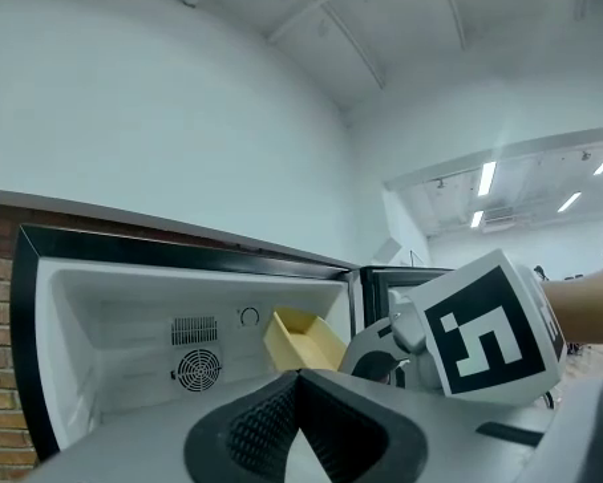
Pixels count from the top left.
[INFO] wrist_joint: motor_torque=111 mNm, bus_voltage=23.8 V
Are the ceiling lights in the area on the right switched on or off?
The ceiling lights on the right are switched on.
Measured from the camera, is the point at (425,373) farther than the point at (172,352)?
no
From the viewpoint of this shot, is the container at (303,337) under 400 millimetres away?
yes
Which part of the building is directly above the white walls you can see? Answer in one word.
Ceiling
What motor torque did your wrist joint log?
The wrist joint logged a motor torque of 111 mNm.
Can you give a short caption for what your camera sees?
A robot gripper faces a small white compartment with a yellow box in it, beside a cube printed with a black and white marker.
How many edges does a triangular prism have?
Nine edges
